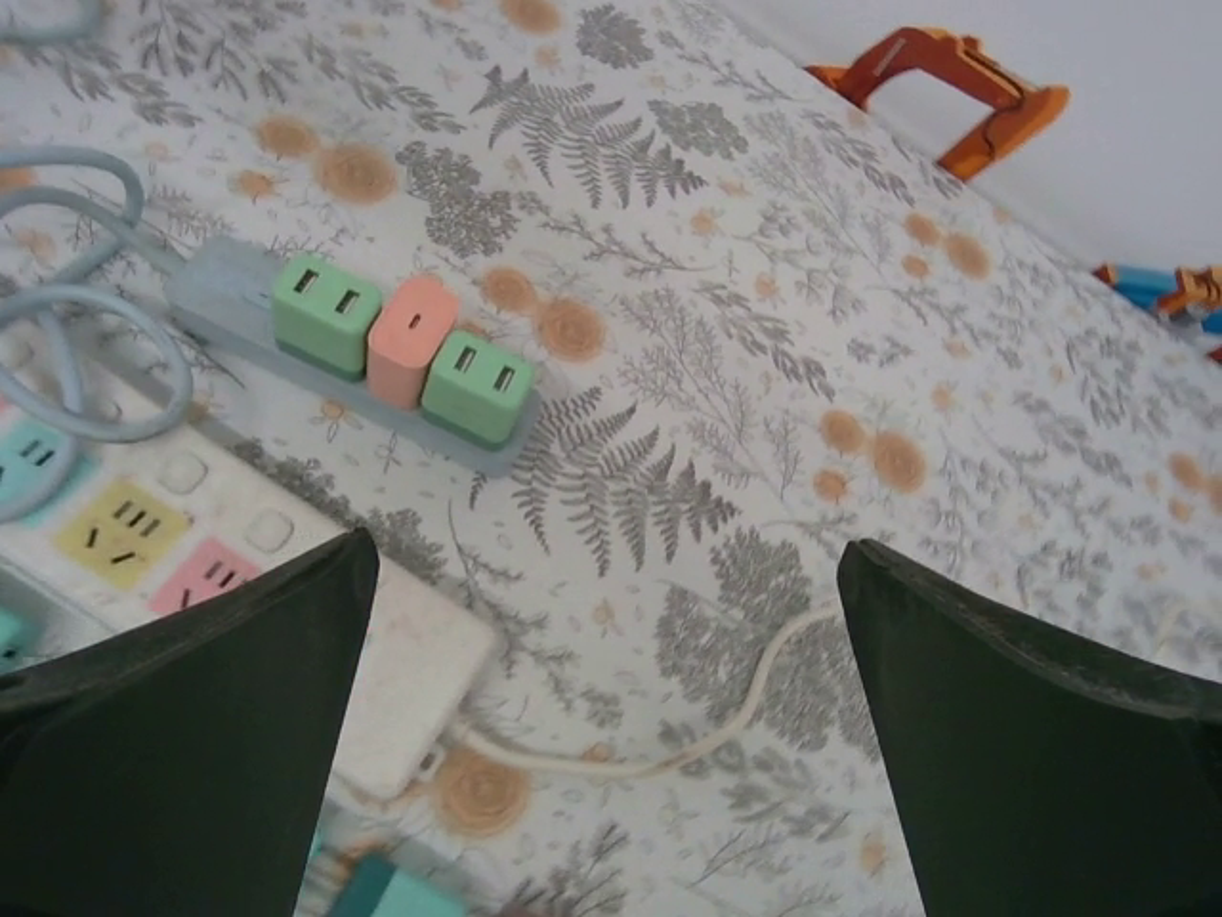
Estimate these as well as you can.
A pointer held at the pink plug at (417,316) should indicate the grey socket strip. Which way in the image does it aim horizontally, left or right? left
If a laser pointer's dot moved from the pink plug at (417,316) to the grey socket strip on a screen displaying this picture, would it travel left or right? left
